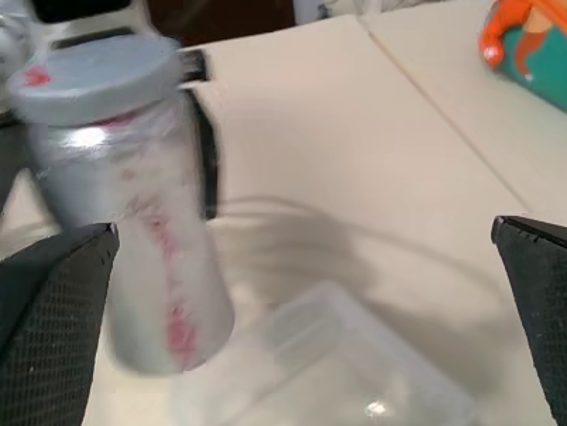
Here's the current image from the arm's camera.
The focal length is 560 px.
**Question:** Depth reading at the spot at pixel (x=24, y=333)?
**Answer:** around 6.4 centimetres

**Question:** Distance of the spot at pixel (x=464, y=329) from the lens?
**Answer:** around 31.7 centimetres

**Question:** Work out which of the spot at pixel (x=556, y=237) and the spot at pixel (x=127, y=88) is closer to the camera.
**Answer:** the spot at pixel (x=556, y=237)

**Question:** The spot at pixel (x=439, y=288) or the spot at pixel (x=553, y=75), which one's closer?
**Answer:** the spot at pixel (x=439, y=288)

